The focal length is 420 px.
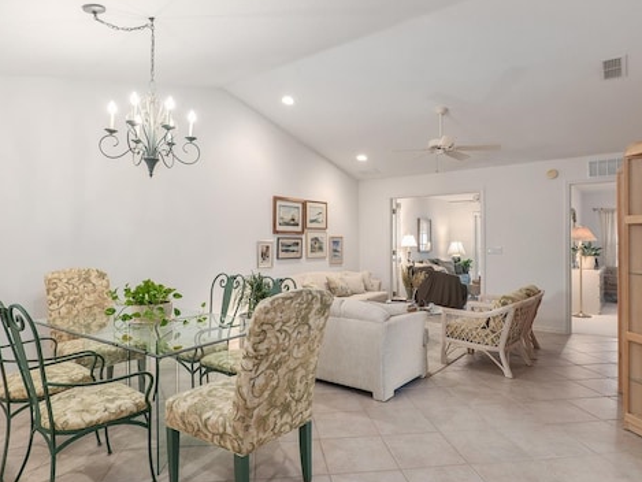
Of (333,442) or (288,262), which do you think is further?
(288,262)

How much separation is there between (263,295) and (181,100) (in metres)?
2.71

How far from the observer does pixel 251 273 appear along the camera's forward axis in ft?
19.3

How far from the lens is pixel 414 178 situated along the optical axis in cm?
765

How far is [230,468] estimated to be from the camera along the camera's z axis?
98.7 inches

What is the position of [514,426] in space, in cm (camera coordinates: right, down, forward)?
(141, 136, 310)

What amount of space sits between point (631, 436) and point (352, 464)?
79.2 inches

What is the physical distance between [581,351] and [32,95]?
6.60m

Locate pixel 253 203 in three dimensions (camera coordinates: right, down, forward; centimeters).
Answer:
(-97, -54, 600)

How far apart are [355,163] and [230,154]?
102 inches

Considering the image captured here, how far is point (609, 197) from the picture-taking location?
10450mm

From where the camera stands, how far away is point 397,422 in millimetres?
3152

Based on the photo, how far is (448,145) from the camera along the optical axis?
449 centimetres

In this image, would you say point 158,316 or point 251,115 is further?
point 251,115

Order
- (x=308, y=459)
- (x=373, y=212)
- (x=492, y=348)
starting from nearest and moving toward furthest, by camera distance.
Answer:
(x=308, y=459) → (x=492, y=348) → (x=373, y=212)

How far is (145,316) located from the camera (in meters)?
2.71

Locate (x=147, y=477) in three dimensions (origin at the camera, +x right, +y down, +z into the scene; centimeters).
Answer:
(-100, 136, 239)

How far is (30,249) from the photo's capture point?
379 centimetres

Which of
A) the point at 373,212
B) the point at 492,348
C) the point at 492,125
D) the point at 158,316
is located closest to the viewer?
the point at 158,316

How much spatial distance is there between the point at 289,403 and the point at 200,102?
4313 mm

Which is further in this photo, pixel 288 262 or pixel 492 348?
pixel 288 262

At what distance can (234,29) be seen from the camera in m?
3.52

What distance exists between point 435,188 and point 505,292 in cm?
208
